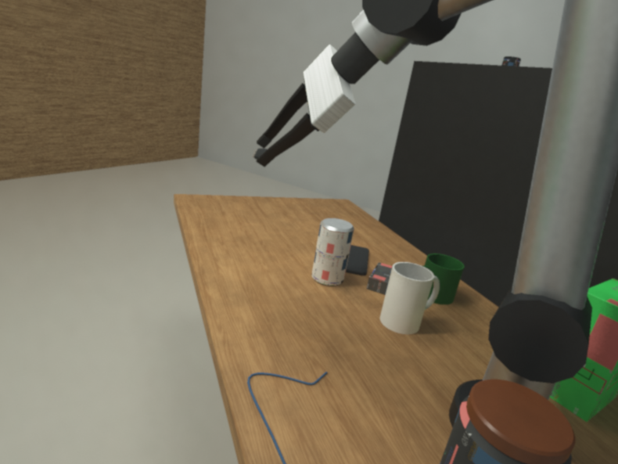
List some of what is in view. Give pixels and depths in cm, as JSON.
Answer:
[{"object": "box", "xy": [601, 356], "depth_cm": 53.2}, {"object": "can", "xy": [332, 251], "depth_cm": 77.6}, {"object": "jar", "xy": [508, 429], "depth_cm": 31.5}, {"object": "mug", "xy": [407, 297], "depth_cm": 66.5}]

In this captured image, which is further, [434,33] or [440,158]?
[440,158]

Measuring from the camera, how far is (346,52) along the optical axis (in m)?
0.52

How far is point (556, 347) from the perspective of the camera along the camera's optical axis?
40.6 cm

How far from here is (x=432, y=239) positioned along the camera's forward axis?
1.24 meters

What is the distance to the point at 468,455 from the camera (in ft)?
1.08

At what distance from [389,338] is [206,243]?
454 mm

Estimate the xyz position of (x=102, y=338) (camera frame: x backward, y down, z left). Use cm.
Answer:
(-162.3, 42.1, 81.5)

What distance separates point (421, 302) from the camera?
67.1 cm

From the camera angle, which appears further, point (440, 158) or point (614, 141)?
point (440, 158)

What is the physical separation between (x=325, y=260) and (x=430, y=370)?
0.28 meters

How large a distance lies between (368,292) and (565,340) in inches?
16.91

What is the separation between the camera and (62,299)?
1.82m

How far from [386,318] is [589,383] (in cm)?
29.0

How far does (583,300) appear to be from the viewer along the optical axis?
0.41 meters

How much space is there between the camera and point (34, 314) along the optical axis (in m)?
1.70

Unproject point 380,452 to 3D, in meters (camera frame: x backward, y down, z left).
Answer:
(-0.459, 0.247, -0.080)

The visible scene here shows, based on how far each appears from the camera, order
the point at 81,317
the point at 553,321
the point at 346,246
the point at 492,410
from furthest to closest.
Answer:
the point at 81,317, the point at 346,246, the point at 553,321, the point at 492,410
